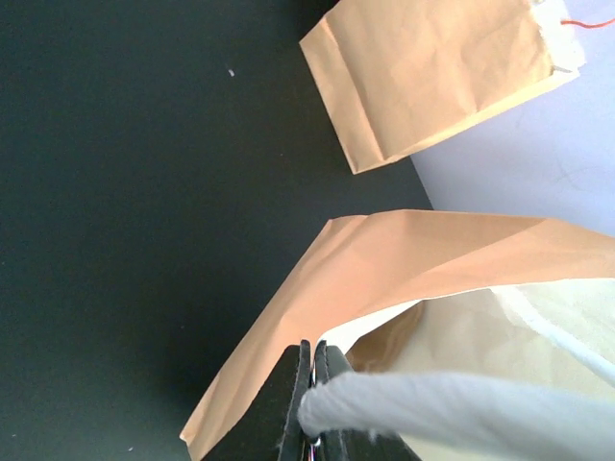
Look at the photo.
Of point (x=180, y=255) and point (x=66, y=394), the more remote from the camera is point (x=180, y=255).
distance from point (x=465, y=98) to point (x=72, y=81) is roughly 38.6 cm
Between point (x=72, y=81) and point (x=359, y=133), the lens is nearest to point (x=72, y=81).
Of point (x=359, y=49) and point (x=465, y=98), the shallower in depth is point (x=465, y=98).
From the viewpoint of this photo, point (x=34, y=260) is 27.3 cm away.
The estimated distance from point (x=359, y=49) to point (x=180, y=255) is 34.2 cm.
